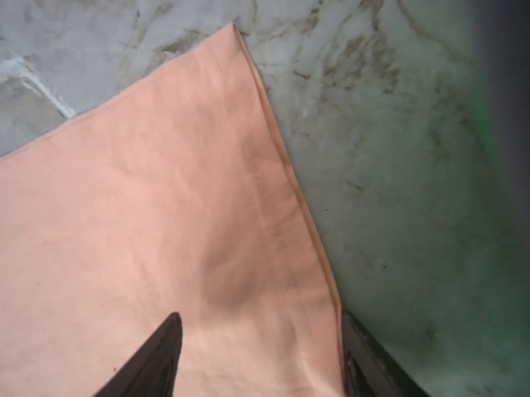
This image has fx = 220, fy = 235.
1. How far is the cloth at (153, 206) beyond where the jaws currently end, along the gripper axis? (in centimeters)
~4.2 cm
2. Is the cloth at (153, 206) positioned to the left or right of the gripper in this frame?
left
